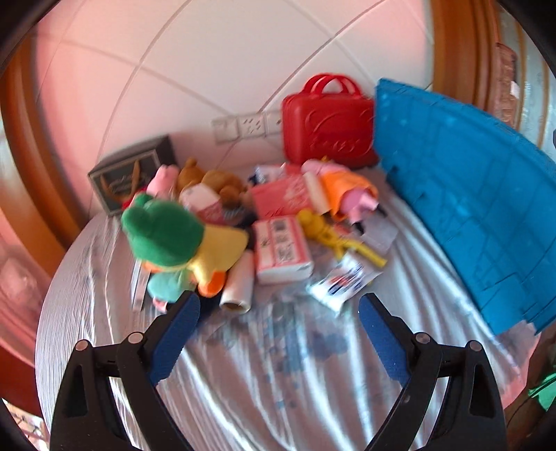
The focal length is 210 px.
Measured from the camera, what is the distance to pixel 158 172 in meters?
0.42

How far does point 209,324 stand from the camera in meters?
0.30

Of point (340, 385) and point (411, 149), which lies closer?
point (340, 385)

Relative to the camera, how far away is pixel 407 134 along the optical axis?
333 millimetres

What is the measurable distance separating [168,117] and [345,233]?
1.892 ft

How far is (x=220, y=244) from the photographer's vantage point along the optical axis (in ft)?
0.98

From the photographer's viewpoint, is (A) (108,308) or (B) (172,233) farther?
(A) (108,308)

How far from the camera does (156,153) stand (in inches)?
17.96

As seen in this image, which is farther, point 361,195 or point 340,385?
point 361,195

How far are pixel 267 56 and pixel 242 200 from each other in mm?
435

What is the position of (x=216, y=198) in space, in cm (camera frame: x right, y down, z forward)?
(-10.3, -6.2, 35.2)

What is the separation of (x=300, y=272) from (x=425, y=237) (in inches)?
11.06

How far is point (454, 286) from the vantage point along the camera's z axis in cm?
28.5

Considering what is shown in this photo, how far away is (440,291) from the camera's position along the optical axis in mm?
292

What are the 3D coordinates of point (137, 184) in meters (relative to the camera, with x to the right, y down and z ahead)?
(-0.382, -0.137, 0.486)

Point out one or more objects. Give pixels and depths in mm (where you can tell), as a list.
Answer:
- blue crate (469, 208)
- yellow toy (327, 232): 397 mm
- red carry case (327, 121): 472 mm
- orange dress (346, 187): 377 mm
- dark box (134, 177): 468 mm
- white roll (238, 284): 309 mm

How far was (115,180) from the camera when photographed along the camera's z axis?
0.47 m

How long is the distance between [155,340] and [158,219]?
194 mm
